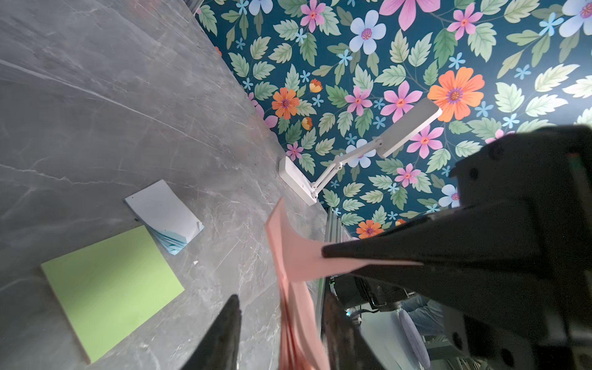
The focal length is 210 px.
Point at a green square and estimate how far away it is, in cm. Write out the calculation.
Location: (114, 281)
Opposite edges: (94, 244), (138, 327)
Size in the image = √((138 - 94)² + (327 - 244)²) = 94 px
Real size ≈ 7.7 cm
Distance from the camera = focal length · real size / size in the image = 210 · 7.7 / 94 = 17.2 cm
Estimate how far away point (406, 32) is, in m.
0.52
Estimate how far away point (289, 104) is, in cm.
65.5
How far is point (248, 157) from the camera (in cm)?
45.3
